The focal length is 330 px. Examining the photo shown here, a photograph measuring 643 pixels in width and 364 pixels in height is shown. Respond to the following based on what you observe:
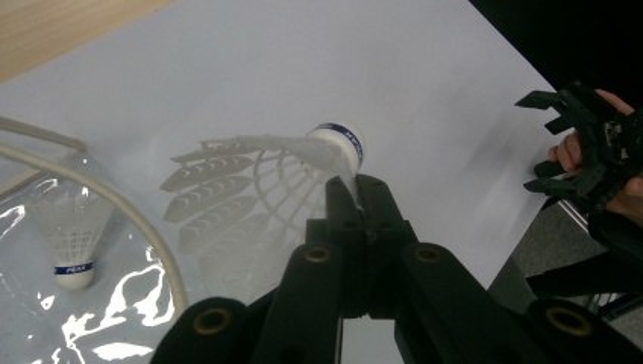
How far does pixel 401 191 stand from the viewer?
39.5 centimetres

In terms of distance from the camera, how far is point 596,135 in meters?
0.347

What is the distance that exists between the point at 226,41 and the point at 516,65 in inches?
16.75

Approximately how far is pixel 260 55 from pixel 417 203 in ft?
0.851

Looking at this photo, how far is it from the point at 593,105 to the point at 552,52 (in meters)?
0.286

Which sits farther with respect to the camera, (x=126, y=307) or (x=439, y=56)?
(x=439, y=56)

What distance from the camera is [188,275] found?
1.012 ft

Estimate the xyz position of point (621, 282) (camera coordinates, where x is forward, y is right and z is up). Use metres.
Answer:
(0.525, 0.480, -0.162)

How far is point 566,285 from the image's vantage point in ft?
1.996

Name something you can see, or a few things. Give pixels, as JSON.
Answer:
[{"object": "shuttlecock", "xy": [266, 172]}]

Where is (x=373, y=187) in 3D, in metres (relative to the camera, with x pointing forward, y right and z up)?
(0.117, 0.018, -0.002)

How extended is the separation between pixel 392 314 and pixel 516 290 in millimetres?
544

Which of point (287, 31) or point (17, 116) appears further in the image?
point (287, 31)

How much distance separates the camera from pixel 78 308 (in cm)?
28.0

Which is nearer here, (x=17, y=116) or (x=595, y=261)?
(x=17, y=116)

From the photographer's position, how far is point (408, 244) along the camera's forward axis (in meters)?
0.075

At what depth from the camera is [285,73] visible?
0.394 m

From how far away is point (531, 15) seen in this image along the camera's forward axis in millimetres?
552
